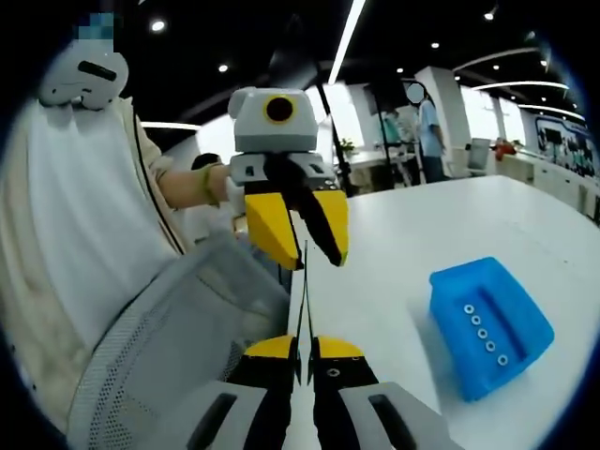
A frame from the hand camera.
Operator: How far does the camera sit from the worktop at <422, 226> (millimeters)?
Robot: 419 millimetres.
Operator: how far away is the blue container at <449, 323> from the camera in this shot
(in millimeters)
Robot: Looks like 160 millimetres.
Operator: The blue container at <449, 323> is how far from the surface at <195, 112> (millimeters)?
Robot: I get 4752 millimetres.
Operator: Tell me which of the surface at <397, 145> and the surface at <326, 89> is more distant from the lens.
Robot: Looks like the surface at <326, 89>.
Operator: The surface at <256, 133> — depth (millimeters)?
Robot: Around 149 millimetres.
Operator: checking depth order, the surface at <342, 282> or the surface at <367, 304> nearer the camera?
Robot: the surface at <367, 304>
